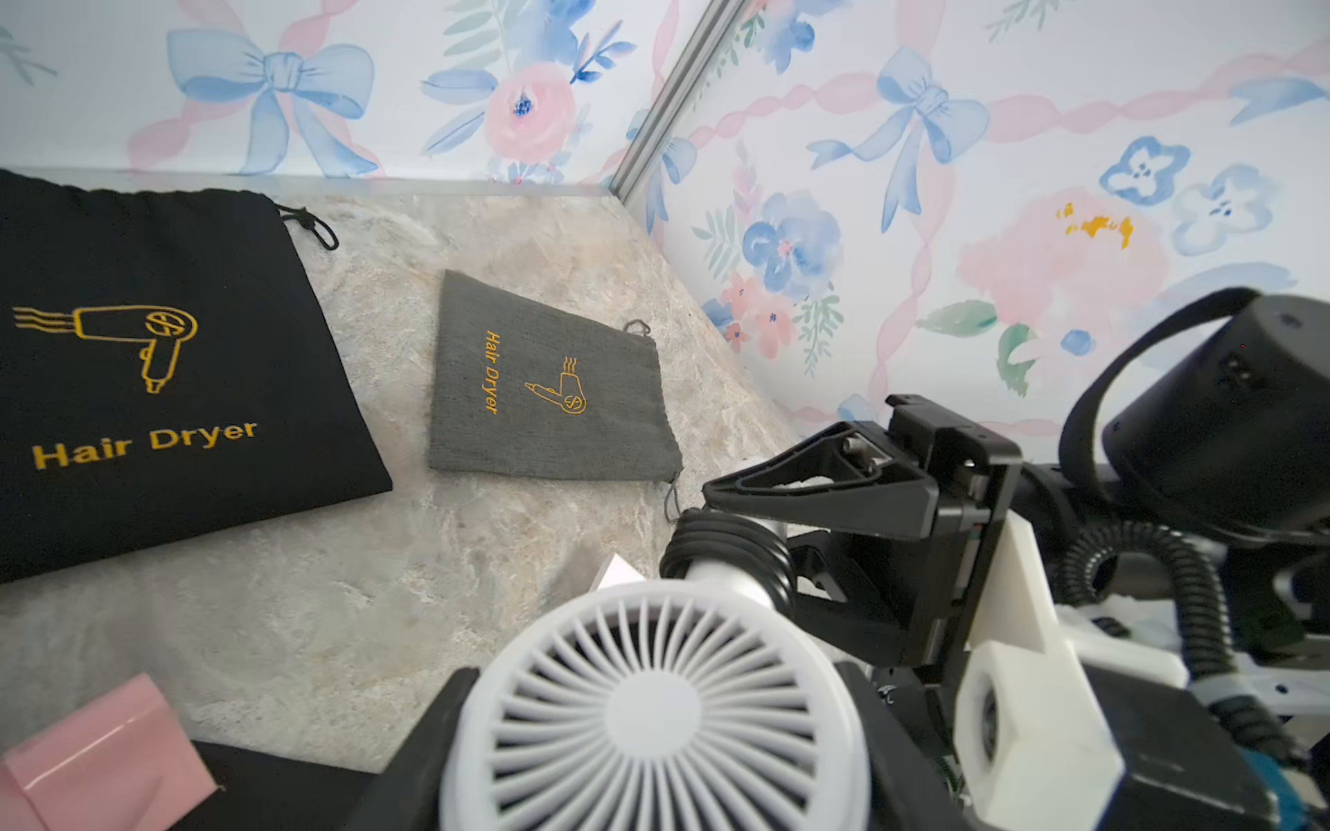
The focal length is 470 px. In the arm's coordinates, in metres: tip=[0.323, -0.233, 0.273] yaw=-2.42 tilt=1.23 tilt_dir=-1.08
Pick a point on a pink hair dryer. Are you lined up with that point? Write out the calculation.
Pink hair dryer: at (108, 748)
Going straight down, the gripper lands at: (656, 686)
Gap right in the image ≈ -0.119 m
Gap up in the image ≈ 0.002 m
Image right, in the arm's axes = (cos(yaw), sin(yaw)) = (cos(-2.42), sin(-2.42)) = (-0.751, -0.661)
Image up, in the arm's axes = (-sin(yaw), cos(yaw)) = (0.661, -0.751)
Move = gap right × image right + gap up × image up = -0.119 × (-0.751, -0.661) + 0.002 × (0.661, -0.751) = (0.091, 0.077) m
Target = tip + move = (0.323, -0.233) + (0.091, 0.077) = (0.414, -0.156) m
Length of the move = √(0.091² + 0.077²) = 0.119 m
Lined up (within 0.02 m)? 0.119 ≥ 0.02, so no
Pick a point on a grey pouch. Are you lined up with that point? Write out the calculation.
Grey pouch: at (547, 389)
Going straight down, the gripper lands at: (656, 686)
Gap right in the image ≈ 0.036 m, ignoring height (the point only appears left of the landing spot because of the viewpoint)
Gap up in the image ≈ 0.306 m
Image right, in the arm's axes = (cos(yaw), sin(yaw)) = (cos(-2.42), sin(-2.42)) = (-0.751, -0.661)
Image up, in the arm's axes = (-sin(yaw), cos(yaw)) = (0.661, -0.751)
Move = gap right × image right + gap up × image up = 0.036 × (-0.751, -0.661) + 0.306 × (0.661, -0.751) = (0.175, -0.254) m
Target = tip + move = (0.323, -0.233) + (0.175, -0.254) = (0.498, -0.487) m
Length of the move = √(0.175² + (-0.254)²) = 0.308 m
Lined up (within 0.02 m)? 0.308 ≥ 0.02, so no
